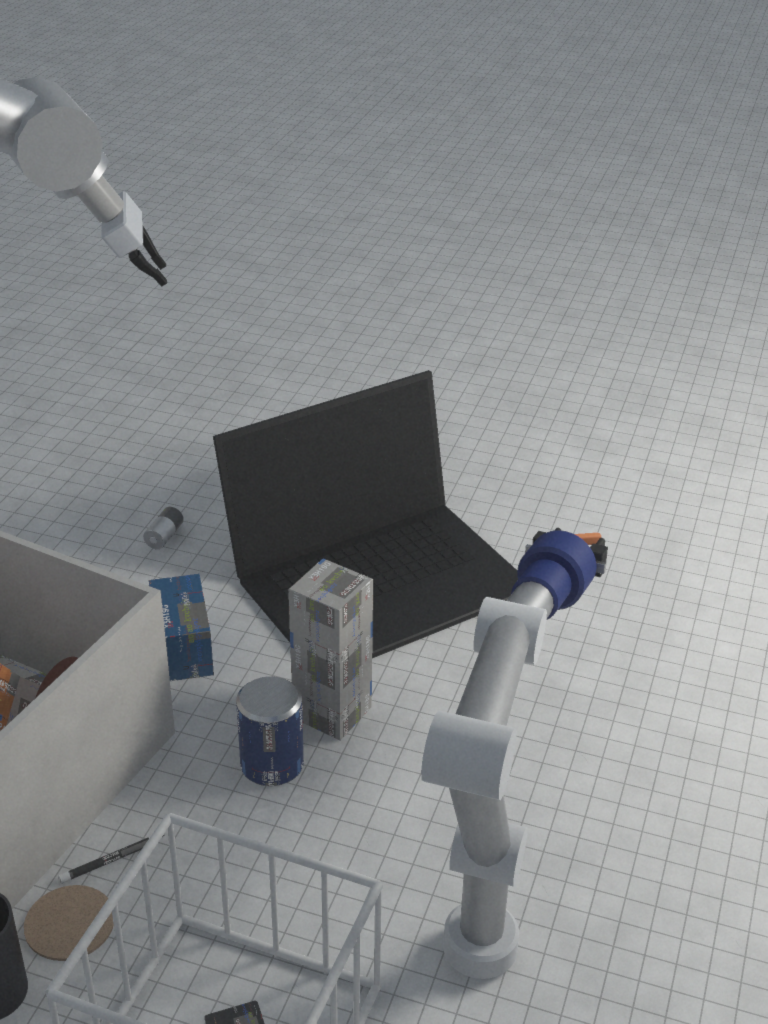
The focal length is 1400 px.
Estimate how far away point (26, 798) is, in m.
1.43
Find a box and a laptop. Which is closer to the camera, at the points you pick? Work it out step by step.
Box: at (332, 646), depth ≈ 158.8 cm
Laptop: at (357, 511), depth ≈ 196.8 cm
Comparison: 158.8 < 196.8
Answer: box
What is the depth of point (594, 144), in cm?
323.6
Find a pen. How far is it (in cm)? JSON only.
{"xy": [102, 861], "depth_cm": 150.7}
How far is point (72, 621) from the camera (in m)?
1.64
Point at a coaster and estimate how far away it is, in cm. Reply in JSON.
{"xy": [65, 921], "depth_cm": 144.8}
